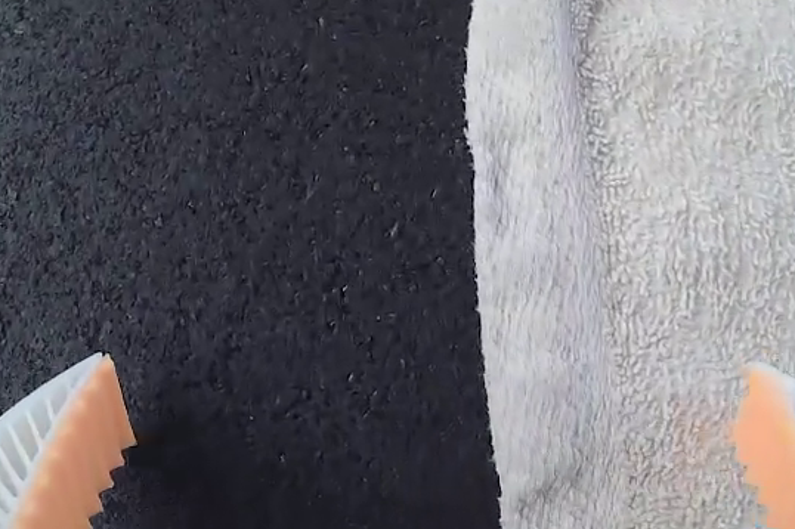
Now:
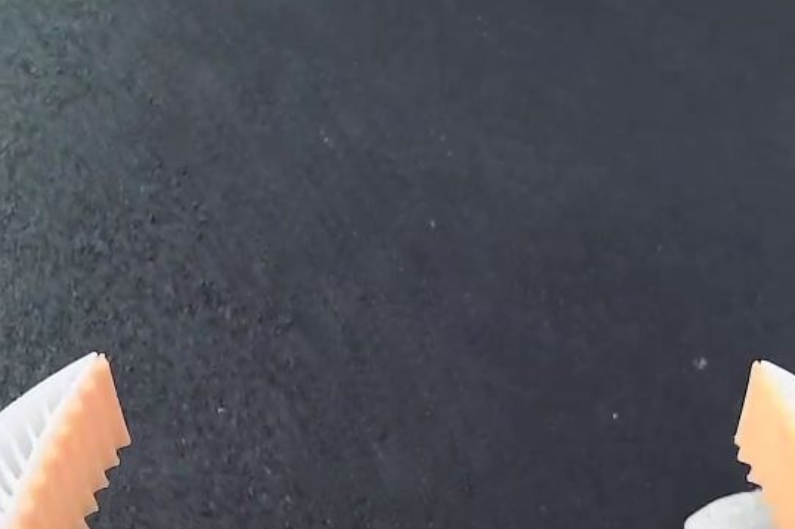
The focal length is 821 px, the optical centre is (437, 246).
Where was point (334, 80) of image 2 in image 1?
[1, 207]
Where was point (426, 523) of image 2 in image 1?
out of view
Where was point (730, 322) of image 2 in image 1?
out of view
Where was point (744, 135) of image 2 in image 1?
out of view
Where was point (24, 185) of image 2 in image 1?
out of view
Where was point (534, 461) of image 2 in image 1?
out of view
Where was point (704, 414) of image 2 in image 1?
out of view
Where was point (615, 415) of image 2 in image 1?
out of view
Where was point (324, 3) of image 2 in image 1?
out of view
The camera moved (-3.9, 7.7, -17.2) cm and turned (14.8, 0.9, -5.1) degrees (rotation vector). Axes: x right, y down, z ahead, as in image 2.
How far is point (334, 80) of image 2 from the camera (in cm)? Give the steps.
Same point in image 1: (1, 207)
Lens distortion: too large to triangulate
Estimated depth ≈ 28.8 cm
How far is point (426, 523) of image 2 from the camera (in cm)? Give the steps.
Same point in image 1: out of view, so can't triangulate
Estimated depth ≈ 22.2 cm
